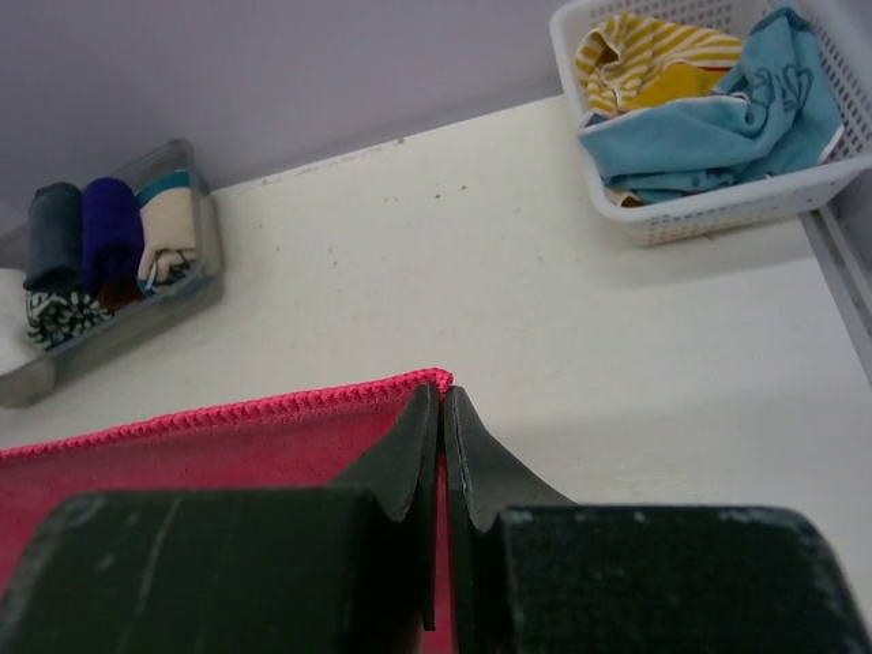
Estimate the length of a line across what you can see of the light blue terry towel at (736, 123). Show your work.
Actual span ~ 21.9 cm
Edges: (630, 189), (822, 71)
Apparent span = sqrt((822 - 630)**2 + (189 - 71)**2) = 225 px
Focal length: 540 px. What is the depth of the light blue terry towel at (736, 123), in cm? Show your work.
Depth = focal length * actual span / apparent span = 540 * 21.9 / 225 = 52.6 cm
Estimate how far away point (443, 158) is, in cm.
73.8
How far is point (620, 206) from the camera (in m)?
0.53
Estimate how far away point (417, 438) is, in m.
0.10
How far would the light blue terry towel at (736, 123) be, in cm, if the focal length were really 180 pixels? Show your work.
Depth = focal length * actual span / apparent span = 180 * 21.9 / 225 = 17.5 cm
